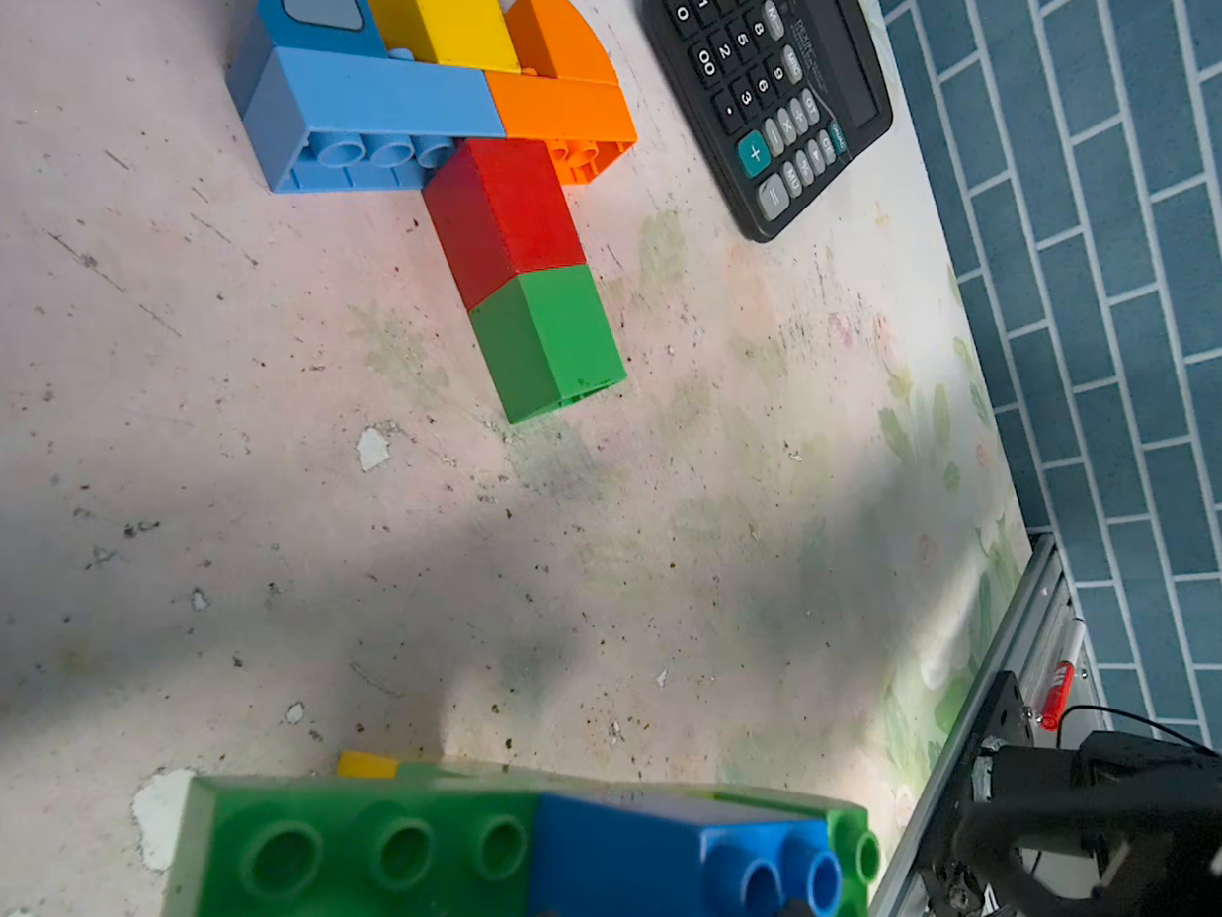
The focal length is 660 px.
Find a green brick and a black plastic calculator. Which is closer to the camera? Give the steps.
Green brick: at (542, 326), depth ≈ 21.0 cm
Black plastic calculator: at (753, 21), depth ≈ 33.9 cm
Compare the depths: 21.0 < 33.9
Closer to the camera: green brick
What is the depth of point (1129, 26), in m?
0.489
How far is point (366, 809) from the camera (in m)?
0.092
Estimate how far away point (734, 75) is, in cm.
33.1
